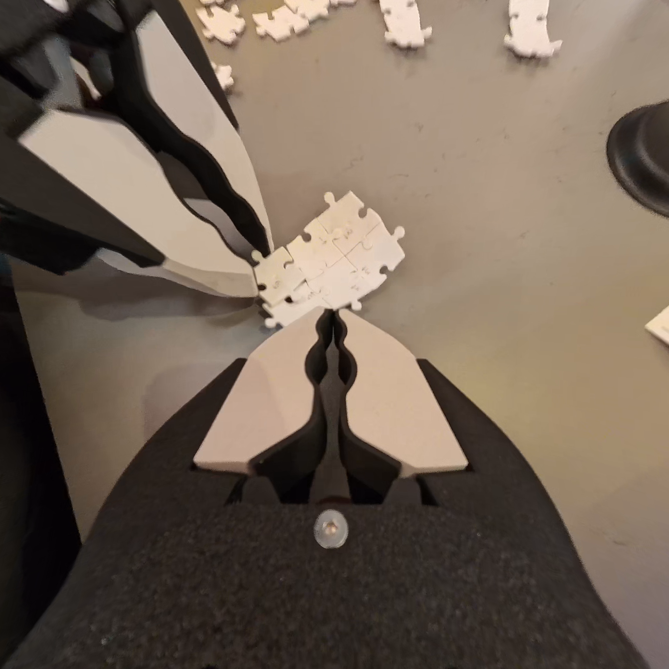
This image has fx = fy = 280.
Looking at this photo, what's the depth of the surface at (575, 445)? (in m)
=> 0.145 metres.
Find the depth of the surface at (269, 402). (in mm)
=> The surface at (269, 402) sits about 78 millimetres away.
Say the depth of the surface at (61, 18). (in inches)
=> I'd say 2.7 inches.
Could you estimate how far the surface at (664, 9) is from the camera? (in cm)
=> It's roughly 21.3 centimetres from the lens.
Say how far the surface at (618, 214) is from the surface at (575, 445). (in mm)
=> About 145 millimetres.
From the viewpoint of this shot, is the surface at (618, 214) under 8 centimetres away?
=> No
